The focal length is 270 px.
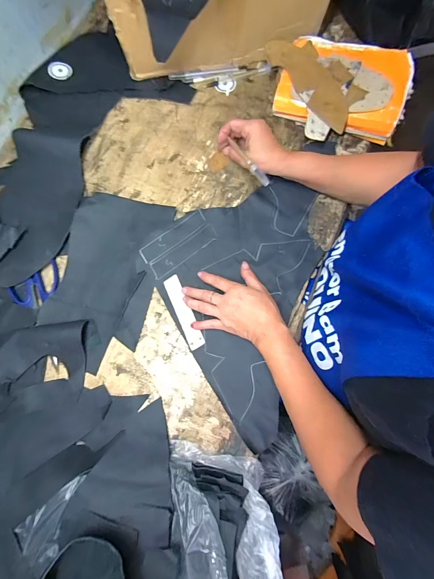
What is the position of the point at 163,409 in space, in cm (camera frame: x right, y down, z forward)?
(-7.8, 17.6, 39.5)

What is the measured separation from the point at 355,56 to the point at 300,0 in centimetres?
12.1

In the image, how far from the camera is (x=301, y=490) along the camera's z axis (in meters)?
0.901

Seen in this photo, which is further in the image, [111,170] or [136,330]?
[111,170]

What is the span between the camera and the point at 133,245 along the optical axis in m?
0.432

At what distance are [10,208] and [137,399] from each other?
0.387 m

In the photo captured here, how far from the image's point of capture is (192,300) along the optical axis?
0.401 meters

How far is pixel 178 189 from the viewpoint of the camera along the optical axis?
1.534ft

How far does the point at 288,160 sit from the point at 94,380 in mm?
448

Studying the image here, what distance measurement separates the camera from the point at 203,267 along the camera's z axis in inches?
17.19

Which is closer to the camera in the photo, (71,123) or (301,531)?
(71,123)

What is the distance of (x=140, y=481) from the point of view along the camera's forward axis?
1.119 feet

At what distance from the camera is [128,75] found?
51.2 cm

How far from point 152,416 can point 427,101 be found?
203.0cm

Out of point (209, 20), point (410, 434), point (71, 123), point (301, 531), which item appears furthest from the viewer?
point (301, 531)

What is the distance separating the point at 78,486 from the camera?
1.090 feet

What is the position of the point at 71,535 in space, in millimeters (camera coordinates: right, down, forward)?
(-164, 278, 303)

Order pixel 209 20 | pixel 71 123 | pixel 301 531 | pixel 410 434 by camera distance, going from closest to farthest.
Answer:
1. pixel 410 434
2. pixel 209 20
3. pixel 71 123
4. pixel 301 531

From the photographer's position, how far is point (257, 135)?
41.3 centimetres

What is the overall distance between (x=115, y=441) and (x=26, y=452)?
4.65 inches

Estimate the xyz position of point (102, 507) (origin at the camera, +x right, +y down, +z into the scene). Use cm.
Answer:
(-13.6, 26.1, 32.1)

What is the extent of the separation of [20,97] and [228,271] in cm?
51.8

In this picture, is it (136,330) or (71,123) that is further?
(71,123)
